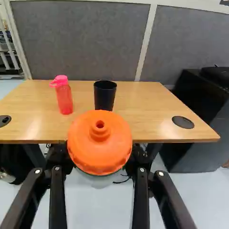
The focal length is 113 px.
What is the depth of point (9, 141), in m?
0.43
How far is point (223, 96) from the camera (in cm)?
58.9
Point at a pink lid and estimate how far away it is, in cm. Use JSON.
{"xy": [60, 79], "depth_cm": 46.0}
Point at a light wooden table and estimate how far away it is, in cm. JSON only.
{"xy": [33, 112], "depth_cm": 56.4}
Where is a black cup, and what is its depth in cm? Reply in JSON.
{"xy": [105, 97], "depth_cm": 42.2}
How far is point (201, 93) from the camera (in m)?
0.73
